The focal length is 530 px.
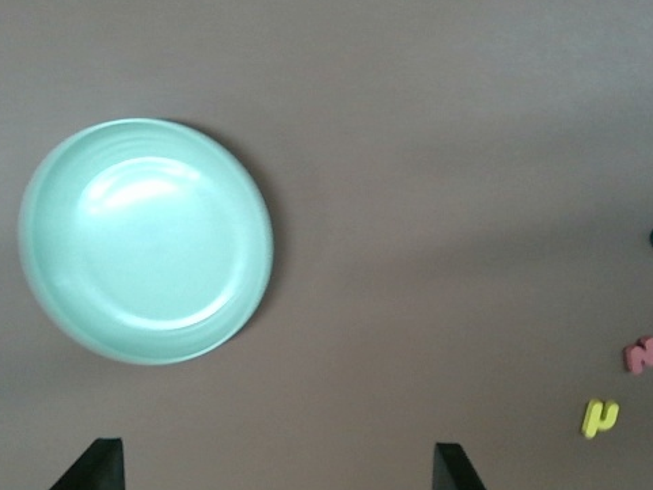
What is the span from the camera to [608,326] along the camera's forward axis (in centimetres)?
46.4

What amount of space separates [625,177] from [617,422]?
0.224 metres

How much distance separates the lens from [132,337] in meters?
0.447

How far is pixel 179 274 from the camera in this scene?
17.59 inches

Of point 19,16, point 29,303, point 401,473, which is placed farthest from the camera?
point 401,473

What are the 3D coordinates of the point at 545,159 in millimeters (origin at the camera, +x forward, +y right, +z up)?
(437, 179, 70)

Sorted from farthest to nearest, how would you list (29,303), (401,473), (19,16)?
(401,473) → (29,303) → (19,16)

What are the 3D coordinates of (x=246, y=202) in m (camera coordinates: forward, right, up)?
(0.431, -0.066, 0.034)

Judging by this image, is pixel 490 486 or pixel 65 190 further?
pixel 490 486

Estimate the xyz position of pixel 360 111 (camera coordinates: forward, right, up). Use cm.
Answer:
(42.9, 2.7, 10.6)

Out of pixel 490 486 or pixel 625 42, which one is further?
pixel 490 486

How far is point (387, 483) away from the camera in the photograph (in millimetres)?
489

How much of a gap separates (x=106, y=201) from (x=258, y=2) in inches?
7.94

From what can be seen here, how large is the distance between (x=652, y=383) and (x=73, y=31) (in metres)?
0.578

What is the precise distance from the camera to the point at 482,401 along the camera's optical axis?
47.5 centimetres

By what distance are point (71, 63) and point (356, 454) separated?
0.417 metres

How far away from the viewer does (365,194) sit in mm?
440

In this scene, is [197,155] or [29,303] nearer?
[197,155]

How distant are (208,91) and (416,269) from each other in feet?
0.739

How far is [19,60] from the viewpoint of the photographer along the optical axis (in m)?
0.419

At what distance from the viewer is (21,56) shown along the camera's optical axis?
41.8cm

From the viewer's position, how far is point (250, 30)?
417 millimetres

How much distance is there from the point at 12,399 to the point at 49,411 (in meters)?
0.035
